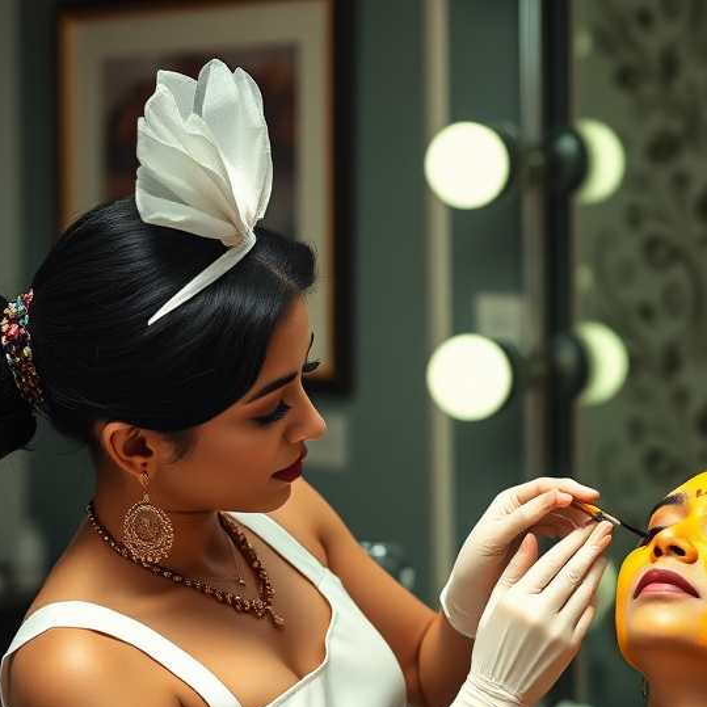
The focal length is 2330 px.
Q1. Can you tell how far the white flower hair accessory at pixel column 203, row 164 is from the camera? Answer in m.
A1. 1.50 meters

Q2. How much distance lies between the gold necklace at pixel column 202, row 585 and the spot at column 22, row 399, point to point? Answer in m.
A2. 0.18 meters

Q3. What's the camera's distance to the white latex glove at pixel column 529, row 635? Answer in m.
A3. 1.60 meters

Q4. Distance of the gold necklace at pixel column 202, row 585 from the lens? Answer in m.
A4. 1.65 meters

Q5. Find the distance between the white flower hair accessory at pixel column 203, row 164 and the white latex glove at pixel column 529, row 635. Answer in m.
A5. 0.38 meters

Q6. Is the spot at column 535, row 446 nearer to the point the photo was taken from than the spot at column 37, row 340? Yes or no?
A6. no

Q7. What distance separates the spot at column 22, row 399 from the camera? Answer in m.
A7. 1.59 meters

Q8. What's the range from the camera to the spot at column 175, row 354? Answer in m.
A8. 1.52 meters

